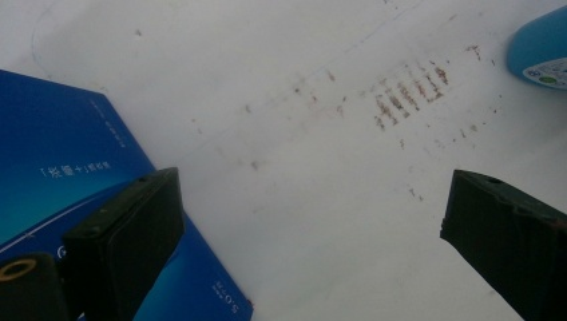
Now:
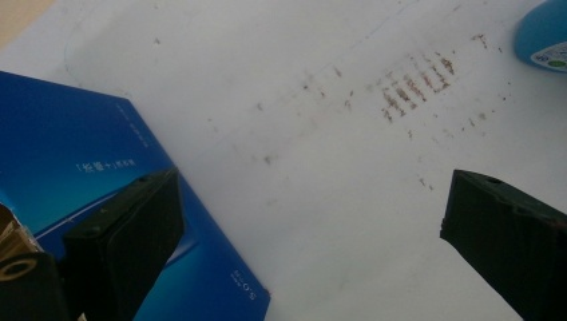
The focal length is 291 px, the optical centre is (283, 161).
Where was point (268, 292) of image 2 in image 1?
[251, 303]
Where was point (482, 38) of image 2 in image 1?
[476, 49]
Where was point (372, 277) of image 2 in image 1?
[358, 288]
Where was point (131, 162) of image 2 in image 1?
[106, 165]
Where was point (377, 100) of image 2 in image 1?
[370, 107]
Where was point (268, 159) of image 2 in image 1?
[255, 164]
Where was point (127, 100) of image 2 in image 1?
[103, 96]
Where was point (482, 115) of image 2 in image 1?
[473, 127]
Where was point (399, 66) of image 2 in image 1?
[393, 73]
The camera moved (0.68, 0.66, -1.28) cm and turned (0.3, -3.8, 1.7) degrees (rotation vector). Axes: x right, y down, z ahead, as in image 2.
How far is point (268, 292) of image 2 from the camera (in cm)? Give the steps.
Match in image 1: (251, 303)
Lens distortion: small
With the camera's turn undone = (251, 303) rotated by (-0.3, 3.8, -1.7) degrees = (275, 305)
Disparity in y = 305 - 292 = 13 px
Pixels from centre = 305 - 161 = 144 px
Depth = (focal length · move down - pixels from centre · move ahead) / disparity = (291 · 0.66 - 144 · (-1.28)) / 13 = (192.06 - (-184.32)) / 13 = 376.38 / 13 = 29.0 cm
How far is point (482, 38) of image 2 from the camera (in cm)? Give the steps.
Match in image 1: (476, 49)
Lens distortion: small
With the camera's turn undone = (476, 49) rotated by (-0.3, 3.8, -1.7) degrees = (501, 39)
Disparity in x = 501 - 482 = 19 px
Pixels from centre = 501 - 283 = 218 px
Depth = (focal length · move right - pixels from centre · move ahead) / disparity = (291 · 0.68 - 218 · (-1.28)) / 19 = (197.88 - (-279.04)) / 19 = 476.92 / 19 = 25.1 cm
